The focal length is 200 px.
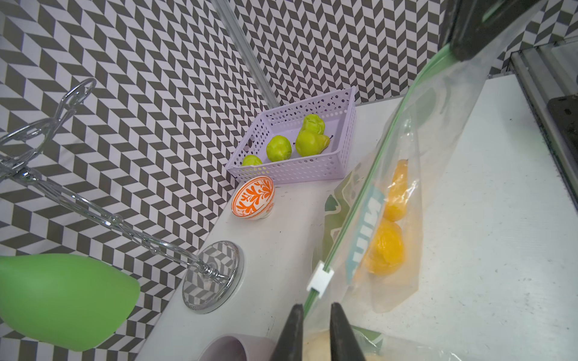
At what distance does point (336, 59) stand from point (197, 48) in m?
0.39

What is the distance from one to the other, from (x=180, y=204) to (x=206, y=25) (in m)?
0.47

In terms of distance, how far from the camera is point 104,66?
1.260 feet

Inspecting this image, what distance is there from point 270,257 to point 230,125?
41.8cm

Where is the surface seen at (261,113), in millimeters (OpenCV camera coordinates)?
(-142, -241, 656)

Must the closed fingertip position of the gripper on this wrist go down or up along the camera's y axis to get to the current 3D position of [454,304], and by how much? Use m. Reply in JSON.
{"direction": "down", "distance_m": 0.085}

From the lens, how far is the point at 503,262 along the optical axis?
267 mm

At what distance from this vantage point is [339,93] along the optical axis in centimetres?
55.2

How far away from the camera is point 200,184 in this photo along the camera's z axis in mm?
547

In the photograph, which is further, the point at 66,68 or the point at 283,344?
the point at 66,68

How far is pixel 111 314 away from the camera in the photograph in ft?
0.76

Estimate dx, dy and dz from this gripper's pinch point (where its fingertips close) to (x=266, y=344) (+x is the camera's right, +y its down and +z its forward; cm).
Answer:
(-5.6, 15.2, 19.2)

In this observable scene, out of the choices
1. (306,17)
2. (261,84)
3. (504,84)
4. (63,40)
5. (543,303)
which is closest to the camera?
(543,303)

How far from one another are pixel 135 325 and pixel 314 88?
0.77 m

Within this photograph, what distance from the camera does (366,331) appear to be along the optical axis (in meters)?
0.28

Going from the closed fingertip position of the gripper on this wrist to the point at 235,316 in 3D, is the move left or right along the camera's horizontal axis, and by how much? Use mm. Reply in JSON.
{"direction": "left", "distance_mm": 129}

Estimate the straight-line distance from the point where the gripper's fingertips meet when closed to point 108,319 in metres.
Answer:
0.27

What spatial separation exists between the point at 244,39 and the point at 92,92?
0.43 metres

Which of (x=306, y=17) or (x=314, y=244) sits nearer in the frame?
(x=314, y=244)

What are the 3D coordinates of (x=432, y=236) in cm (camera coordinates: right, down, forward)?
(20.0, 6.3, 31.9)

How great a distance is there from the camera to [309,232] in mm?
409

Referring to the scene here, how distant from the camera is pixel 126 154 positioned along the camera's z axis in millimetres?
413

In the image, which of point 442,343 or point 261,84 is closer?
point 442,343

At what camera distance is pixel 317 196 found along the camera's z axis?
456 mm

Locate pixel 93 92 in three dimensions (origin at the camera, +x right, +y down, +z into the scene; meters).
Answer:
(-0.390, -0.174, 0.372)

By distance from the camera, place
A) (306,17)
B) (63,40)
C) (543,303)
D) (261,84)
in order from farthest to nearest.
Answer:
1. (261,84)
2. (306,17)
3. (63,40)
4. (543,303)

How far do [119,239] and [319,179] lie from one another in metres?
0.43
